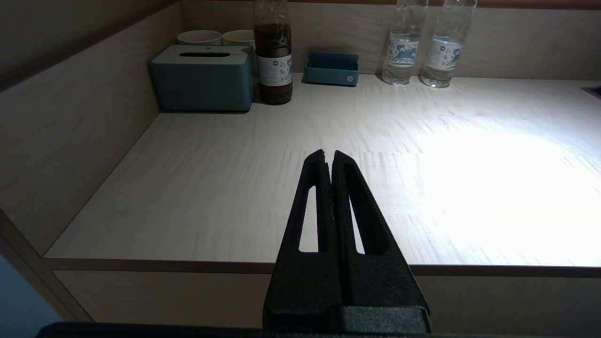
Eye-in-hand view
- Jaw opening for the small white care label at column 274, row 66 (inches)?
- about 2.3 in
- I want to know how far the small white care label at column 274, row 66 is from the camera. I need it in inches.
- about 21.2 in
